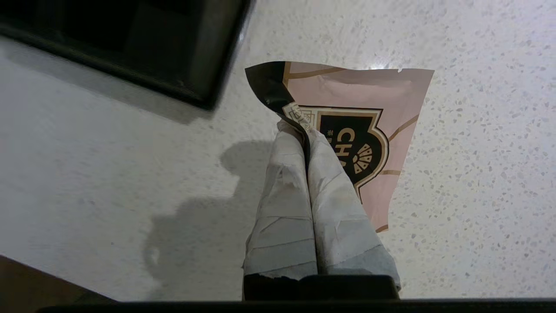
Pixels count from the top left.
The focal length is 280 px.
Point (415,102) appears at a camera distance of 20.1 cm.
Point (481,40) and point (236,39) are 18.0 cm apart.
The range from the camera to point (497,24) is 20.0 cm.
